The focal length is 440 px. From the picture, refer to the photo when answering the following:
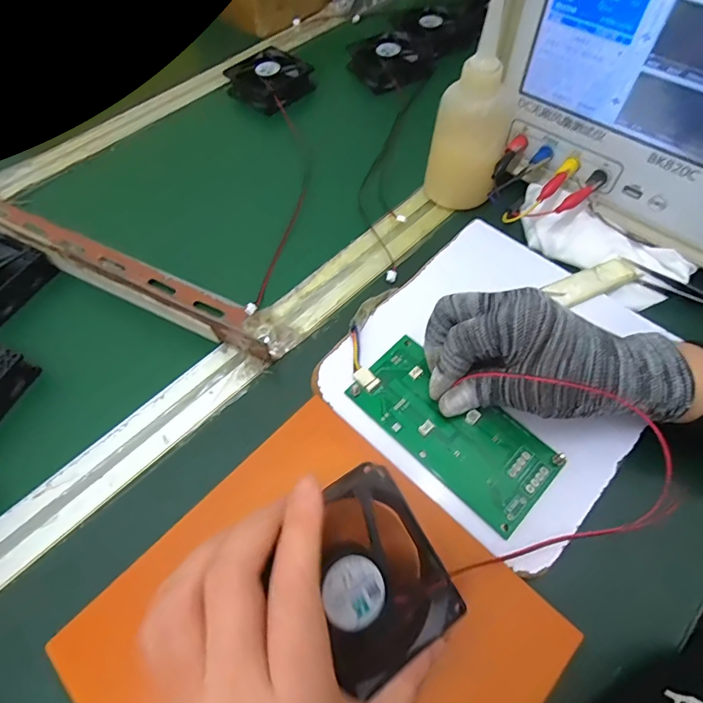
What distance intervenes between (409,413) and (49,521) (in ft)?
0.81

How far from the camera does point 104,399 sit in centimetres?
43.2

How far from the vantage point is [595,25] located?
303 millimetres

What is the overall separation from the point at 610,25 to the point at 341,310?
27.1cm

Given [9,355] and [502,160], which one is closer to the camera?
[9,355]

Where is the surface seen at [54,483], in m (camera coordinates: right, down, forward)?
(-0.202, 0.090, 0.297)

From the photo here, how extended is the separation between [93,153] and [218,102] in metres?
0.16

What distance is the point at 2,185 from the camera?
0.45 m

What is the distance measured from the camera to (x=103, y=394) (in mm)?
432

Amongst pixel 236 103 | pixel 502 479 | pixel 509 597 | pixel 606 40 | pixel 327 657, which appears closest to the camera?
pixel 327 657

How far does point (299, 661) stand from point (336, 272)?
290 millimetres

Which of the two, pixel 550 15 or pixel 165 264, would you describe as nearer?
pixel 550 15

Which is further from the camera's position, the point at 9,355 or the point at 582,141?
the point at 582,141

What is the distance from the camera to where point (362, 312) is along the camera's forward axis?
1.096ft

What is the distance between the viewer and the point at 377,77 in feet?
1.69

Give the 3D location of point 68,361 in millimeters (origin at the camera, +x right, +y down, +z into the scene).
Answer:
(-267, 9, 412)

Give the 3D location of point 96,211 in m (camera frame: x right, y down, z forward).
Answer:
(-0.290, -0.160, 0.497)

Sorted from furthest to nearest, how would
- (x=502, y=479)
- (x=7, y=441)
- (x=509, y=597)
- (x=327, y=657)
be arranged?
(x=7, y=441), (x=502, y=479), (x=509, y=597), (x=327, y=657)

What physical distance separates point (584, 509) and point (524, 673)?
0.316 feet

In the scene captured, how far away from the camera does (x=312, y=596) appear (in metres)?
0.17

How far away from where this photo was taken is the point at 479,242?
0.37 metres

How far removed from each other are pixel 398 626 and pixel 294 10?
28.01 inches

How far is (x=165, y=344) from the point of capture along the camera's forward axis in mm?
476
